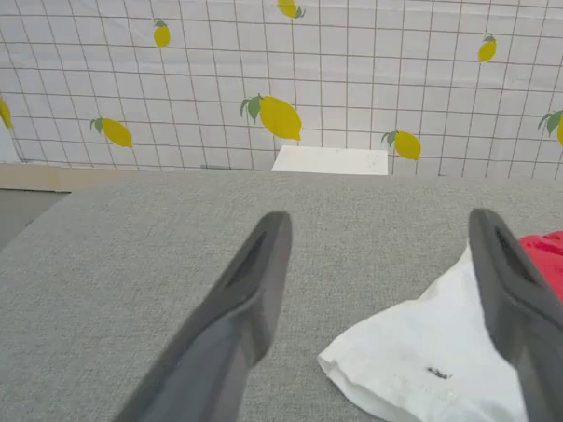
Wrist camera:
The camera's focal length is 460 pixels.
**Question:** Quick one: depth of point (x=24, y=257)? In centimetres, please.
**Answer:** 35.6 centimetres or so.

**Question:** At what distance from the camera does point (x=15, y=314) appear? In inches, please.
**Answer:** Roughly 11.8 inches from the viewpoint.

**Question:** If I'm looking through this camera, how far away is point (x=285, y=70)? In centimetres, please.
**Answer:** Somewhere near 84.3 centimetres.

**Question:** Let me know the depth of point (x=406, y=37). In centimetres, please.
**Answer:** 76.6 centimetres, roughly.

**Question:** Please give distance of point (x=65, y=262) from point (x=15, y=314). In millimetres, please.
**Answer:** roughly 48 millimetres

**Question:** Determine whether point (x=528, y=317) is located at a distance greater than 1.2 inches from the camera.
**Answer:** Yep.

